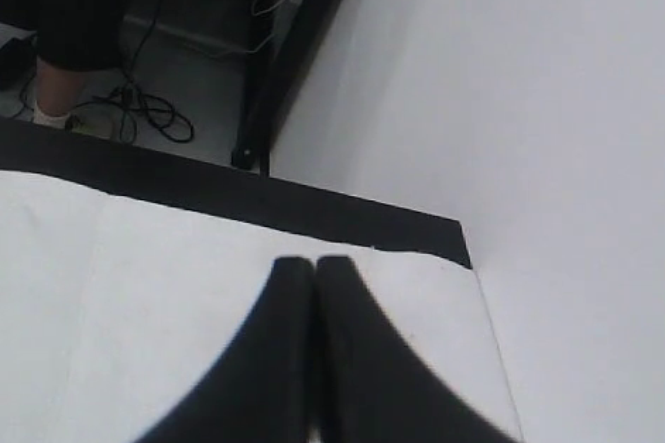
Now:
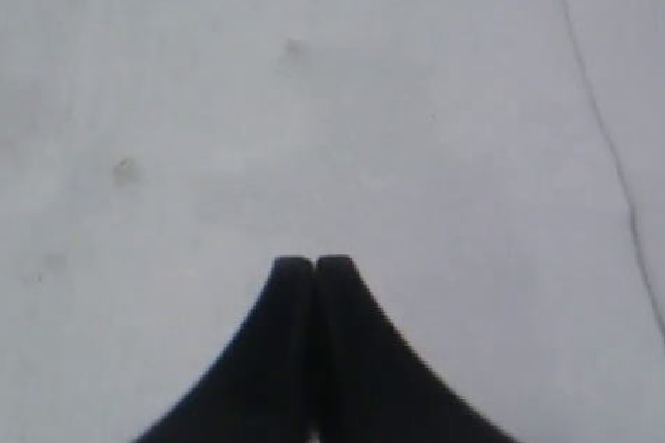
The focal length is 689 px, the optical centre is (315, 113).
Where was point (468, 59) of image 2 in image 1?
hidden
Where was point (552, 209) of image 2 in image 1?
out of view
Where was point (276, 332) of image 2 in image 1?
on the gripper
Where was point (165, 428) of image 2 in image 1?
on the gripper
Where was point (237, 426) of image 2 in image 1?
on the gripper
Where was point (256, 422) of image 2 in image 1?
on the gripper
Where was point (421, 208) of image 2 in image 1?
out of view
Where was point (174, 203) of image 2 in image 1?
out of view
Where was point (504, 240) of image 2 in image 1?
out of view
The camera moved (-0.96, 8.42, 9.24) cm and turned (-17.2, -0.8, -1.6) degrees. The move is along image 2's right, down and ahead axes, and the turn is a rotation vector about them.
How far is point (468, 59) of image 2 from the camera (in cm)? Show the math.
In image 1: hidden, so can't triangulate
Depth by eye: about 56.9 cm
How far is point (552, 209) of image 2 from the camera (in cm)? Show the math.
In image 1: out of view, so can't triangulate
Depth by eye: about 51.0 cm
